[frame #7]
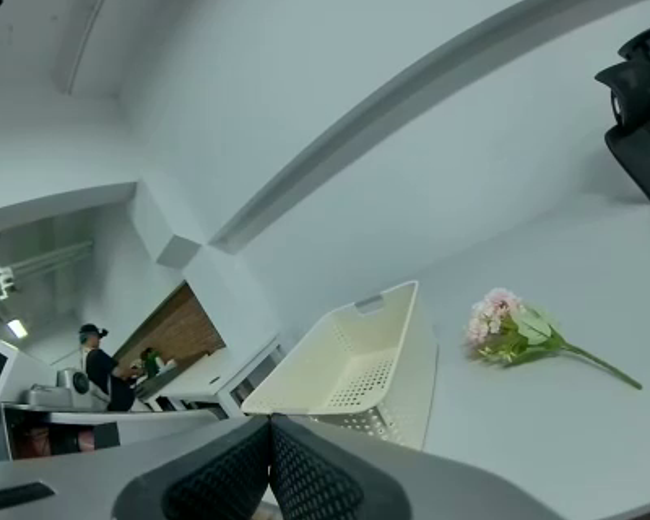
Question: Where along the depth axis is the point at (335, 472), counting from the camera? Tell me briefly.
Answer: Roughly 2.5in.

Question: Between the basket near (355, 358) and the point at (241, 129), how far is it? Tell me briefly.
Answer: Roughly 48.3in.

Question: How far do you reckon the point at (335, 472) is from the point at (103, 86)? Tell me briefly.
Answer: Looks like 99.3in.

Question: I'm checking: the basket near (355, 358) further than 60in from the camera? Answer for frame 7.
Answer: No

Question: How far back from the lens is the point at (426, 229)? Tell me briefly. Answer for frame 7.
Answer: The point at (426, 229) sits about 45.2in away.

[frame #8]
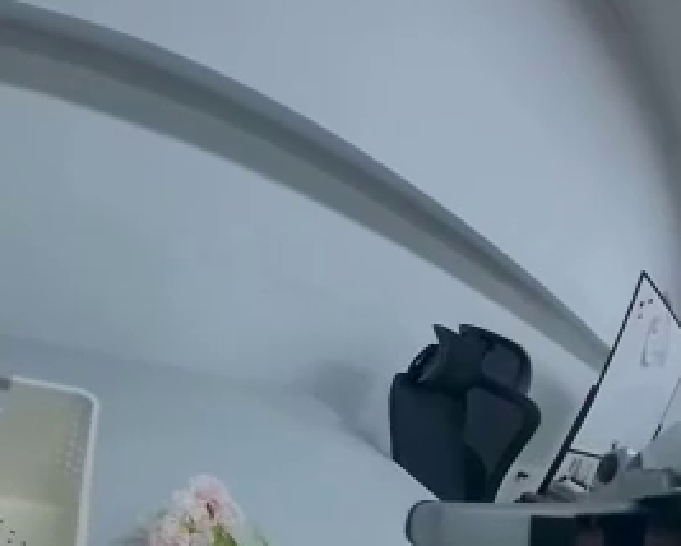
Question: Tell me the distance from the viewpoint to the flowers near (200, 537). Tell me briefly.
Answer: Roughly 11.2in from the viewpoint.

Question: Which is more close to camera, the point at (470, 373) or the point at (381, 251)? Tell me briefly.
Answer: I'd say the point at (470, 373).

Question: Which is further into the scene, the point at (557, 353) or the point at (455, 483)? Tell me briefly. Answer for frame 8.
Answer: The point at (557, 353) sits farther back.

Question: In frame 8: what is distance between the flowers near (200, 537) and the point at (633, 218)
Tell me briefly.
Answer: My estimate is 110.7in.

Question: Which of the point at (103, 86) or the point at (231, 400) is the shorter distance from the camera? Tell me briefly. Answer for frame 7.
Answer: It looks like the point at (231, 400) is nearer.

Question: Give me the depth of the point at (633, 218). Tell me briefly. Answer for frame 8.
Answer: The depth is 86.4in.

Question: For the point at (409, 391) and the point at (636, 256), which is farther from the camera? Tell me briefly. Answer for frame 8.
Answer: I think the point at (636, 256).

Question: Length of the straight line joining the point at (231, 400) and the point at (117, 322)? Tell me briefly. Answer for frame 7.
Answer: Around 113.8in, point to point.

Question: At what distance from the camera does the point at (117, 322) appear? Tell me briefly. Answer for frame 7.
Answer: Approximately 100.2in.

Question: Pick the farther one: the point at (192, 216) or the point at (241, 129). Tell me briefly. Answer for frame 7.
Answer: The point at (192, 216) is the more distant one.

